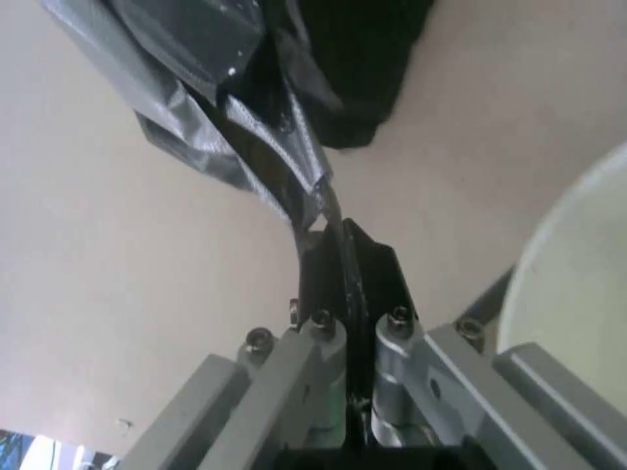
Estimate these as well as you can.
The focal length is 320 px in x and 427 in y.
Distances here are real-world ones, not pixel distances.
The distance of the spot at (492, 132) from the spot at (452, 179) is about 7.4 cm.
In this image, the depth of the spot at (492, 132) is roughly 43.9 cm.
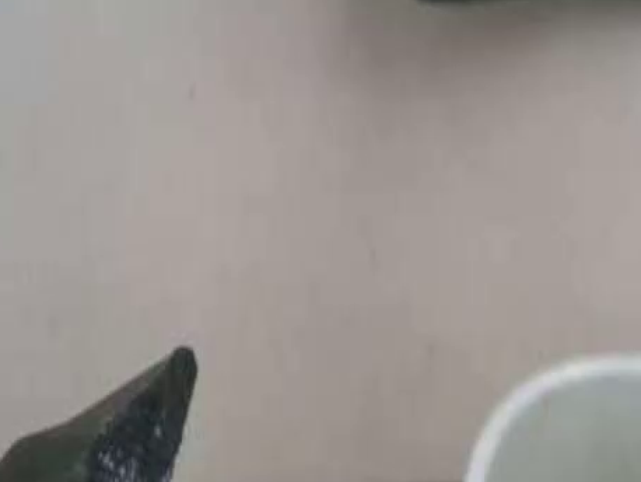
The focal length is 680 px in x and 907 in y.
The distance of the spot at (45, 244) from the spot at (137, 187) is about 7.6 cm.
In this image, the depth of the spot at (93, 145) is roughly 50.2 cm.
